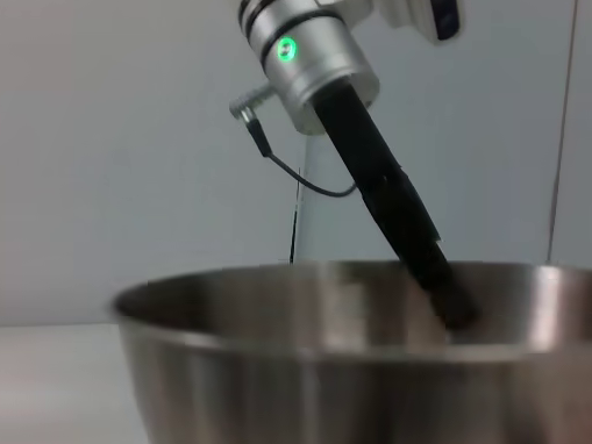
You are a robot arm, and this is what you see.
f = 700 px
[request] Give me the depth of the tiled wall seen at (76, 120). Give it in metres.
[reply] 0.789 m
[request] distance the point at (75, 244) and the tiled wall seen at (76, 120)
Give it in metres.
[reply] 0.140 m
[request] Compute the depth of the point at (127, 155) in camera coordinates. Give it in metres.
[reply] 0.821 m
